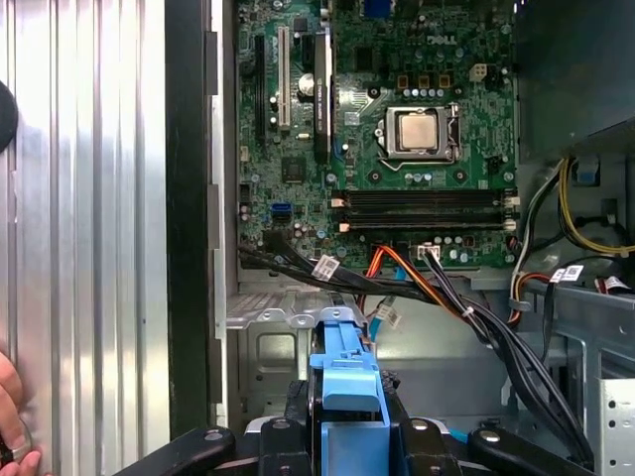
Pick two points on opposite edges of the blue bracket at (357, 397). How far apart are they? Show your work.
True size ~ 1.9 cm
Opposite edges: (323, 402), (384, 395)
Size in pixels = sqrt((384 - 323)**2 + (402 - 395)**2) = 61 px
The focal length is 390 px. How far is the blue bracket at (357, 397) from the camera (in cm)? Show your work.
Distance = focal length * true size / size in pixels = 390 * 1.9 / 61 = 12.1 cm
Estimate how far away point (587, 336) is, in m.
0.258
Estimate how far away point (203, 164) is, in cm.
18.8
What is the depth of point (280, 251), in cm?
29.7
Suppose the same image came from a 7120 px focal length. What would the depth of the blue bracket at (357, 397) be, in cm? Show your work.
Distance = focal length * true size / size in pixels = 7120 * 1.9 / 61 = 221.8 cm
